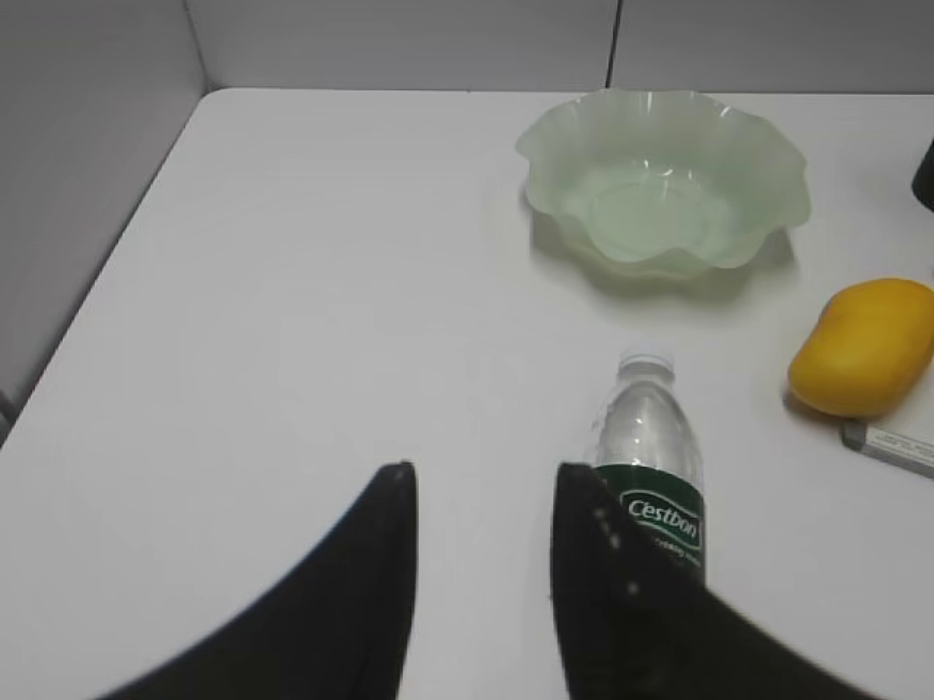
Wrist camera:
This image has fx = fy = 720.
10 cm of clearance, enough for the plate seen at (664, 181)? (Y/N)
N

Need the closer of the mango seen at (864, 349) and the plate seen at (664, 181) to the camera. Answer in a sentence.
When the mango seen at (864, 349) and the plate seen at (664, 181) are compared by distance to the camera, the closer is the mango.

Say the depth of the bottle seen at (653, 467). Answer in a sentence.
The depth at the bottle seen at (653, 467) is 35 cm.

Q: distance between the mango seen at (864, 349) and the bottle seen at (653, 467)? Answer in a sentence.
The distance separating the mango seen at (864, 349) and the bottle seen at (653, 467) is roughly 15 cm.

